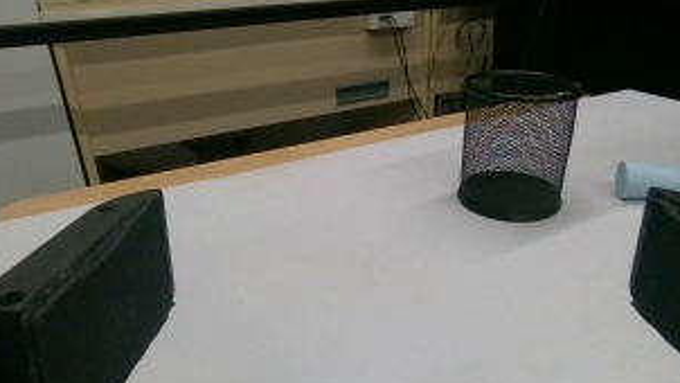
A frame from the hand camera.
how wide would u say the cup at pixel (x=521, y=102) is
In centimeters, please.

It measures about 7.5 centimeters.

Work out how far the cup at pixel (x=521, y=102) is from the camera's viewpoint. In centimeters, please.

Estimated at 33.2 centimeters.

